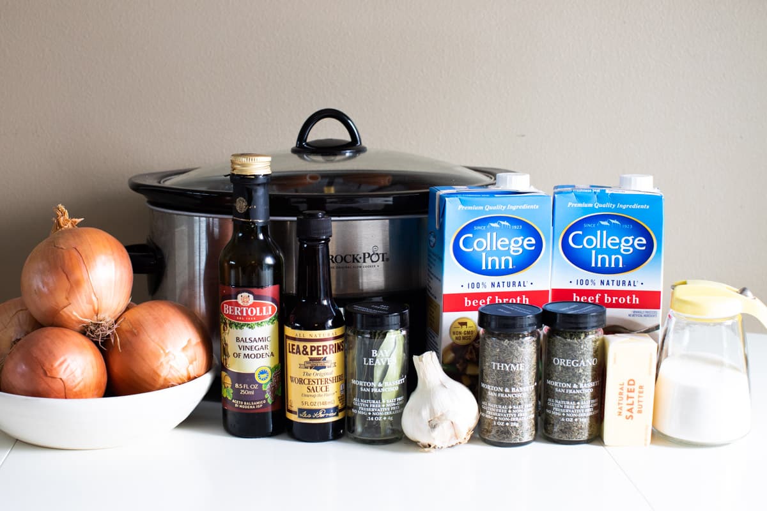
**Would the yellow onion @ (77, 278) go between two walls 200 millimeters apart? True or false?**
true

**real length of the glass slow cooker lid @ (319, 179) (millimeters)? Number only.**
329

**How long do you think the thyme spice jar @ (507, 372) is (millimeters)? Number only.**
115

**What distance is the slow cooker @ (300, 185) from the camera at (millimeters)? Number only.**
1016

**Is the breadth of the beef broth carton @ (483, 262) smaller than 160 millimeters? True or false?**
true

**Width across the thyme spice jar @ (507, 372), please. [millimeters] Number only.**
46

